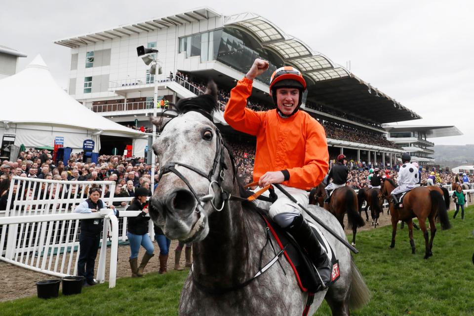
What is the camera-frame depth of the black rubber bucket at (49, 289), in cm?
463.7
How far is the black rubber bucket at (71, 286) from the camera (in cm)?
491.4
